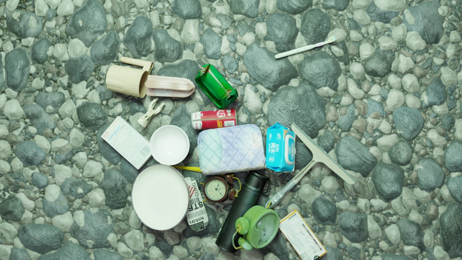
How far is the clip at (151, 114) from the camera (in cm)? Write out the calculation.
Edge pixels: (158, 98), (139, 124)
True span parallel to the image plane ≈ 9.6 cm
Span in pixels = √((158 - 139)² + (124 - 98)²) = 32 px
Focal length ≈ 330 px
Distance = focal length × true span / span in pixels = 330 × 9.6 / 32 = 99.0 cm
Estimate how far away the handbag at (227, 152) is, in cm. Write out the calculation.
Edge pixels: (198, 153), (263, 145)
True span parallel to the image plane ≈ 19.3 cm
Span in pixels = √((263 - 198)² + (153 - 145)²) = 65 px
Distance = focal length × true span / span in pixels = 330 × 19.3 / 65 = 98.0 cm
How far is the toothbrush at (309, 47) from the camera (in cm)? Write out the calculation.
Edge pixels: (274, 58), (335, 37)
True span parallel to the image plane ≈ 19.5 cm
Span in pixels = √((335 - 274)² + (58 - 37)²) = 65 px
Distance = focal length × true span / span in pixels = 330 × 19.5 / 65 = 99.0 cm
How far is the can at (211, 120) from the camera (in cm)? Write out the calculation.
Edge pixels: (191, 121), (236, 117)
True span parallel to the image plane ≈ 13.5 cm
Span in pixels = √((236 - 191)² + (121 - 117)²) = 45 px
Distance = focal length × true span / span in pixels = 330 × 13.5 / 45 = 99.0 cm
